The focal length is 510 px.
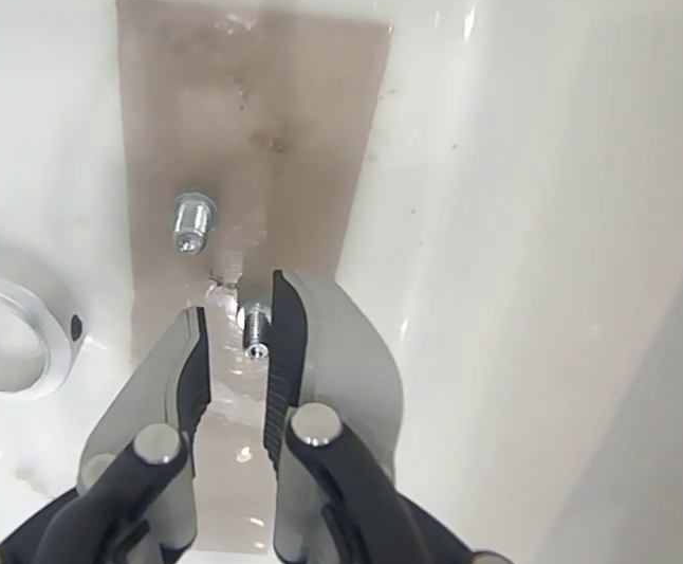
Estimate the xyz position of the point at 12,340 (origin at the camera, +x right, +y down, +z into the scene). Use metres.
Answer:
(-0.099, 0.017, 0.138)

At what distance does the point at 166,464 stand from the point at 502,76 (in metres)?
0.11

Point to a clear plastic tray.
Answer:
(589, 219)

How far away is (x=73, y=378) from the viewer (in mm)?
154

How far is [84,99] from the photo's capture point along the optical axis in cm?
11.1

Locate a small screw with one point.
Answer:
(257, 325)

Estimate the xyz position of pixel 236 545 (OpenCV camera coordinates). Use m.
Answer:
(-0.043, 0.121, 0.221)

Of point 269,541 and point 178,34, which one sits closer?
point 178,34

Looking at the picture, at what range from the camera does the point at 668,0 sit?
127mm

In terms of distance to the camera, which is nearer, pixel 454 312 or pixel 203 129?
pixel 203 129

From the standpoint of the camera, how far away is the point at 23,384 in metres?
0.14

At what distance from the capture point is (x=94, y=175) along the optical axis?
0.395 ft

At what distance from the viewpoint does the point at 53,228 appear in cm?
12.6

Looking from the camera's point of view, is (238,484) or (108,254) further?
(238,484)

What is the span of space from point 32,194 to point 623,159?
0.15 metres

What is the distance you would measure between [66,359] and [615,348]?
177 mm

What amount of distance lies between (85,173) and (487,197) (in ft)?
0.34

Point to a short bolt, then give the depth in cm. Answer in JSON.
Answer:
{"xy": [189, 221], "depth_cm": 12.8}

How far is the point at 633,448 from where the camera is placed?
0.722ft

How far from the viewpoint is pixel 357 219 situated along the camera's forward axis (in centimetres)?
14.2
